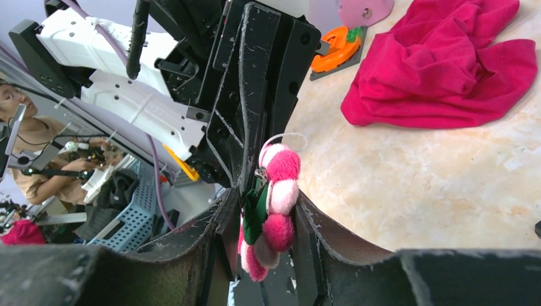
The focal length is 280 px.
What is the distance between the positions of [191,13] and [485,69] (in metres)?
0.36

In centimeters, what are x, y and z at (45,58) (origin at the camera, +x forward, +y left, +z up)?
(35.5, 29.4, 12.5)

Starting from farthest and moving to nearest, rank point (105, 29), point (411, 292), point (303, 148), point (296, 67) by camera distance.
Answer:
point (303, 148), point (105, 29), point (296, 67), point (411, 292)

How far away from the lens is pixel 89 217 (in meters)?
0.79

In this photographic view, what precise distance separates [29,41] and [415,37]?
1.871ft

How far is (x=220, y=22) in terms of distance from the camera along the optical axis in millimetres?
182

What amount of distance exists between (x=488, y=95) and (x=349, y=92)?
20.8cm

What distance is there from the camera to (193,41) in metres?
0.24

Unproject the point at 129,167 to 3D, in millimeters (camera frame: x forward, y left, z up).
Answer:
(928, 477, -42)

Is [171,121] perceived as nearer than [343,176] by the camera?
No

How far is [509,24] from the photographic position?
398 mm

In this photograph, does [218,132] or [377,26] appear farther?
[377,26]

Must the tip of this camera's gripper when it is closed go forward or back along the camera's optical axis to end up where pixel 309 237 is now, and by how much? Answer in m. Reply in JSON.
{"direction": "back", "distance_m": 0.066}

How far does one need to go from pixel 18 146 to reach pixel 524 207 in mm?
1047

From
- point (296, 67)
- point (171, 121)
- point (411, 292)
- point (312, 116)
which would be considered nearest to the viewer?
point (411, 292)

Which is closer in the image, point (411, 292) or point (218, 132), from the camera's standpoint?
point (411, 292)

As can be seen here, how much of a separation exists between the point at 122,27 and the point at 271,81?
26.4cm

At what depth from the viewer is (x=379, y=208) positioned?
0.36 meters

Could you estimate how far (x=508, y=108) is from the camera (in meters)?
0.32

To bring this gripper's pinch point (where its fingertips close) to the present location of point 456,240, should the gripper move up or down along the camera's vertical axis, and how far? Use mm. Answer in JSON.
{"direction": "down", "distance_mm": 69}

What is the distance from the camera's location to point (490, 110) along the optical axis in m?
0.33

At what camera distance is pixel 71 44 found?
0.33m

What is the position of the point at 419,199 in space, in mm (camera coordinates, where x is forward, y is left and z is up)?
(337, -183, -54)

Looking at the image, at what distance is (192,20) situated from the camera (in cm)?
23.1

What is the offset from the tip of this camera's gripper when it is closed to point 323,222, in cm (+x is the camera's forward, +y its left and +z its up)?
(-5.4, -2.2, -0.3)

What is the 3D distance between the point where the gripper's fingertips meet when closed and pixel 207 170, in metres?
0.37
